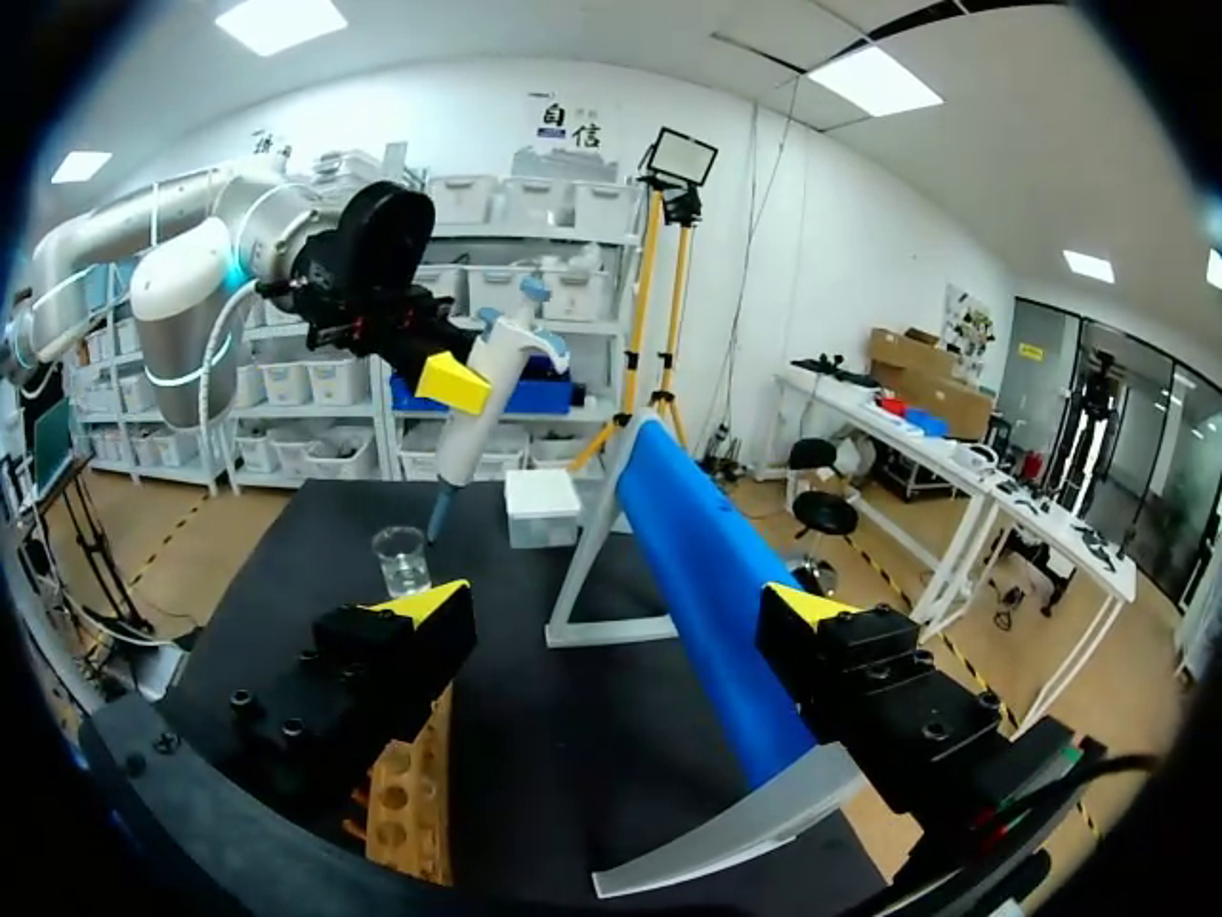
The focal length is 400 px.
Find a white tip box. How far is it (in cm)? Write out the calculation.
Position in the image: (541, 511)
Edge pixels: (507, 510), (581, 506)
Apparent size = √((581 - 507)² + (510 - 506)²) = 74 px
Real size ≈ 10.6 cm
Depth = focal length × real size / apparent size = 400 × 10.6 / 74 = 57.3 cm
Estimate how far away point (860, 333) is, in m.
2.72
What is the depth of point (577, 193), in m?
1.53
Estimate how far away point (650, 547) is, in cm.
25.0
